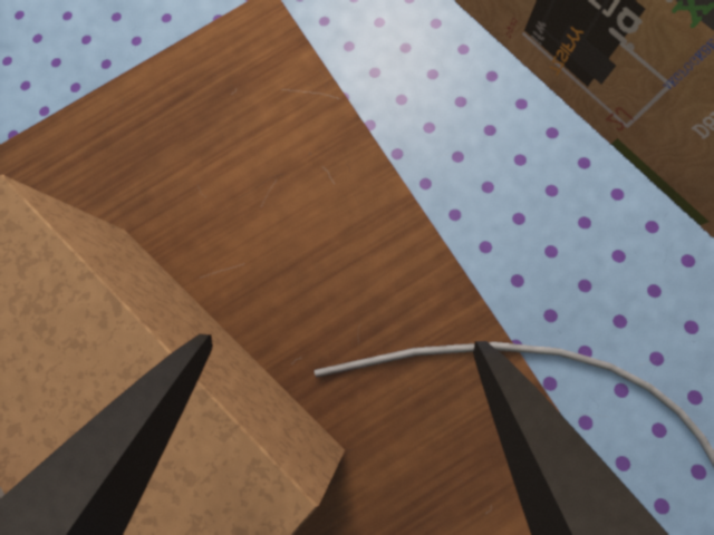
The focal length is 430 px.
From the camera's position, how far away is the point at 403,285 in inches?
10.22

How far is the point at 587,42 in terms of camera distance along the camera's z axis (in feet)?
1.327

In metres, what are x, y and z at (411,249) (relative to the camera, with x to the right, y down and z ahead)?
(0.033, -0.011, 0.263)

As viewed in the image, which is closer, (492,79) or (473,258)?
(473,258)

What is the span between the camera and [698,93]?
13.80 inches

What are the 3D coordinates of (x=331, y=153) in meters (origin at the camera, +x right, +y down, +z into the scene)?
(-0.016, -0.074, 0.279)

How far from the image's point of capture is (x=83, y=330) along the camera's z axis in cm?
17.4

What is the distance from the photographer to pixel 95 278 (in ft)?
0.585

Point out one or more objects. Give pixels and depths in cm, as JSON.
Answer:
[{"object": "box", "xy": [106, 338], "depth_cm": 17.3}]

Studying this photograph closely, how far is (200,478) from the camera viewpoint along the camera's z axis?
16.0 centimetres

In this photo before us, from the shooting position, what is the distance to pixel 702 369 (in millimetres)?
239

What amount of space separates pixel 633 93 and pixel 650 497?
346mm

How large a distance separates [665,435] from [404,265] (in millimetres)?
168

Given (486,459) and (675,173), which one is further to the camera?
(675,173)

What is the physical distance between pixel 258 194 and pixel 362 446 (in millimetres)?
165

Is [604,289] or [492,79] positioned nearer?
[604,289]

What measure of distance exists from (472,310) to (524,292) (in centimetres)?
3.3

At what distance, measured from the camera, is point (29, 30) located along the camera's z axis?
31.8 centimetres
